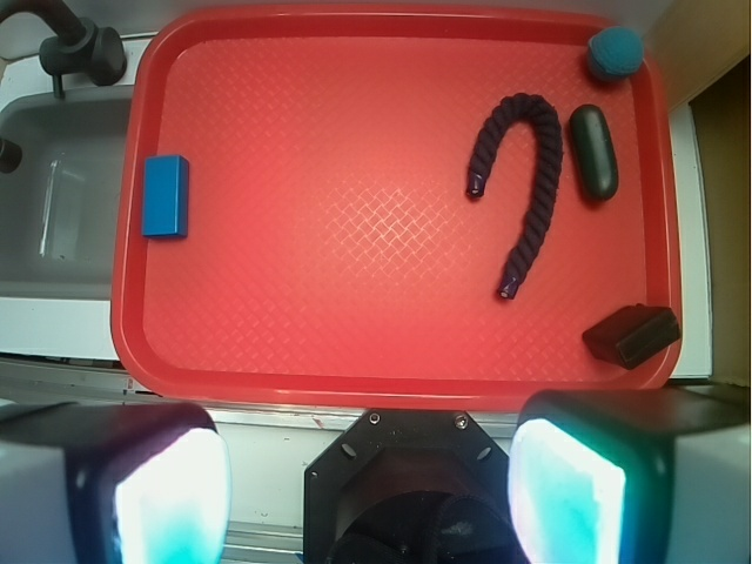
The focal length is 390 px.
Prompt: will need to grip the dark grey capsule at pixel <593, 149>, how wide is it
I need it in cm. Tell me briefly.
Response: The true width of the dark grey capsule at pixel <593, 149> is 2.9cm.

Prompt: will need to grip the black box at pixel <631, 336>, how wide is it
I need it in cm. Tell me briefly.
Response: The true width of the black box at pixel <631, 336> is 5.6cm.

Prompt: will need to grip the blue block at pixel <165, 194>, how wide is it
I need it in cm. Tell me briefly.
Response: The true width of the blue block at pixel <165, 194> is 3.3cm.

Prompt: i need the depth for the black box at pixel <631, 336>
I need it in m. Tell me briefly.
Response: The black box at pixel <631, 336> appears at a camera distance of 0.235m.

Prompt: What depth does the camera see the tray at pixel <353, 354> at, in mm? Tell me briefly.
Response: Seen from the camera, the tray at pixel <353, 354> lies at a depth of 283mm.

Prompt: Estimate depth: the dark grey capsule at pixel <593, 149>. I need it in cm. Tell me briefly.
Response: The distance between the lens and the dark grey capsule at pixel <593, 149> is 27.6cm.

